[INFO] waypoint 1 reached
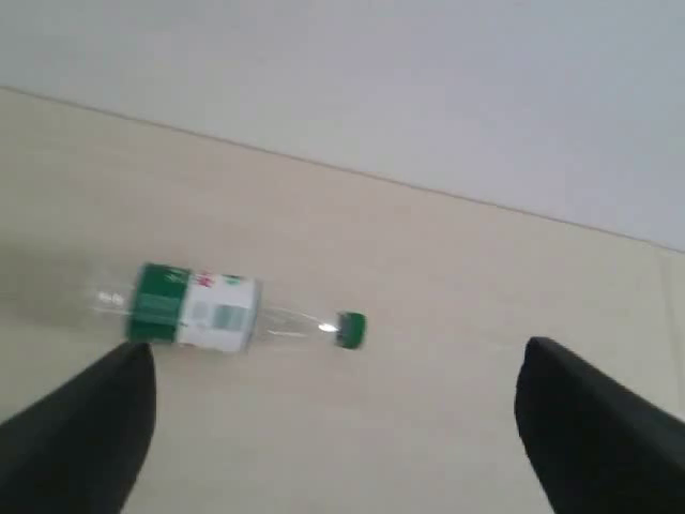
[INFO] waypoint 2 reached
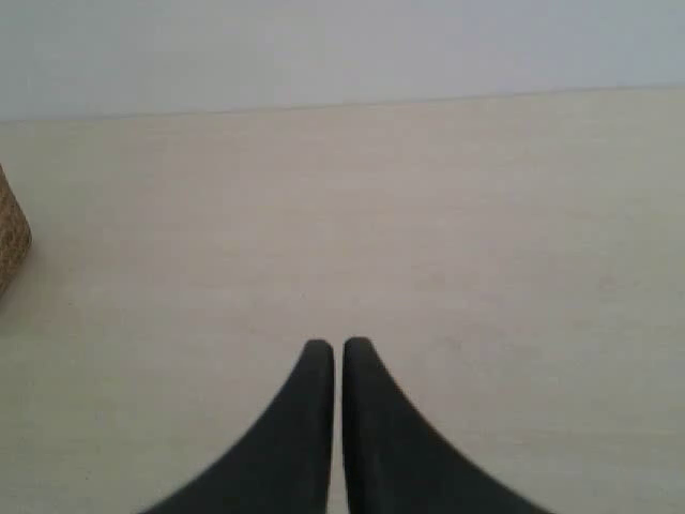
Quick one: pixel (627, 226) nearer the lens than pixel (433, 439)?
nope

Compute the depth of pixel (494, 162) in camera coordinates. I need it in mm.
It's about 519 mm away.

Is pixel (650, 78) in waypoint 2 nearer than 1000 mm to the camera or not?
yep

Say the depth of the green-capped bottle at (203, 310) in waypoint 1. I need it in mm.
Roughly 403 mm from the viewpoint.

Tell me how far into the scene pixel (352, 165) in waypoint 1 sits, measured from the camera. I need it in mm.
Maybe 562 mm.

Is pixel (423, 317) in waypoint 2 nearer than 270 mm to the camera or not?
nope

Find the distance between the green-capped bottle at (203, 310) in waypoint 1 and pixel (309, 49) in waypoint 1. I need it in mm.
Straight line: 223 mm.

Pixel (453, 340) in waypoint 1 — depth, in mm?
About 512 mm.

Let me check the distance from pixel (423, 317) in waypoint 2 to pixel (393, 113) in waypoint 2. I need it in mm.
It comes to 337 mm.

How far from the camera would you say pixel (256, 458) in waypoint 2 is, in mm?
Its depth is about 71 mm.

